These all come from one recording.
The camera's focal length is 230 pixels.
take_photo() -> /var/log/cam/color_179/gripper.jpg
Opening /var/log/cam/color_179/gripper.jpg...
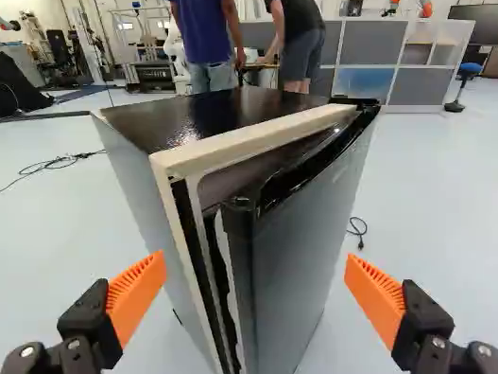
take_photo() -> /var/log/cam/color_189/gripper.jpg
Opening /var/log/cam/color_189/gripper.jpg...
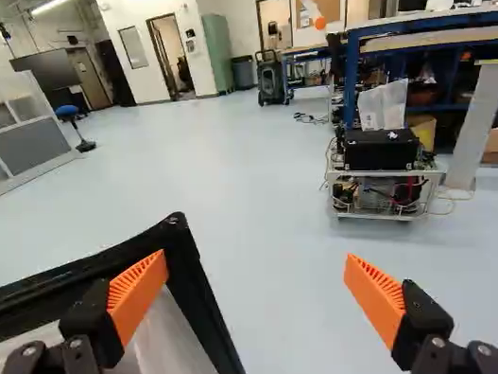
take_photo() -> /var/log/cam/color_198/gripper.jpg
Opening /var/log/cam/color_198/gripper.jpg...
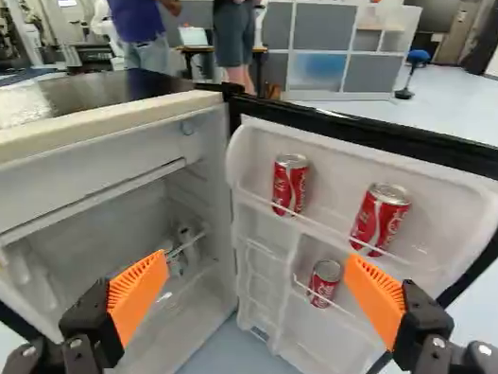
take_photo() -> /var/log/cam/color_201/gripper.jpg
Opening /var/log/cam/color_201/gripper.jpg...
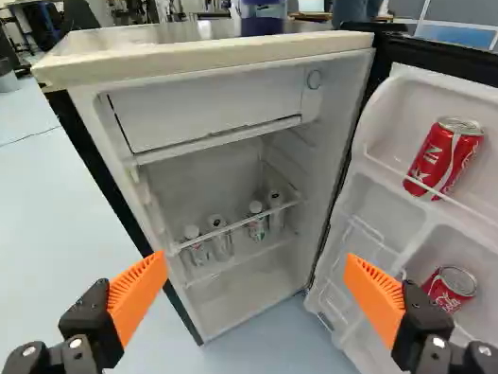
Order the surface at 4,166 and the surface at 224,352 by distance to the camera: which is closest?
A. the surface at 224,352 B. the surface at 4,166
A
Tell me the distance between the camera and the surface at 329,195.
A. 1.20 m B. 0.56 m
B
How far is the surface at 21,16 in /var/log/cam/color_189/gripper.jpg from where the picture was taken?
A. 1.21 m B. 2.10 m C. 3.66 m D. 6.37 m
D
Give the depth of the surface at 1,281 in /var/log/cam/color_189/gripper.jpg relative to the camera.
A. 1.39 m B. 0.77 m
A
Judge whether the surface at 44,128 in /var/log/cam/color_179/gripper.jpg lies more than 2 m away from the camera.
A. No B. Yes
B
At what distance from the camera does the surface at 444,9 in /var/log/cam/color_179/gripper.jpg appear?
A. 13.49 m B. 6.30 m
B
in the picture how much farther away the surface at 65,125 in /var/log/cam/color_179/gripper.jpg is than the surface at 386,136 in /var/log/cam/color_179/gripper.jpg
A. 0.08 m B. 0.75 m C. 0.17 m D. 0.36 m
B
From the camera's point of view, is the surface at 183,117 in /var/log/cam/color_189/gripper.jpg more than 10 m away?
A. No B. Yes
A
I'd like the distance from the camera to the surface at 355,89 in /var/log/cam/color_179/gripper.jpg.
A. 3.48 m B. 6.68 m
A
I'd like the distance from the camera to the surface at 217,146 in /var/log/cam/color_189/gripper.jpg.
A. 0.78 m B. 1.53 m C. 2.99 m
C
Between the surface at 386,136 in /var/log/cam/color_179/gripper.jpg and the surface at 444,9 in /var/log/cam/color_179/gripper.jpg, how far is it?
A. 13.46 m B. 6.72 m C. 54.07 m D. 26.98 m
B
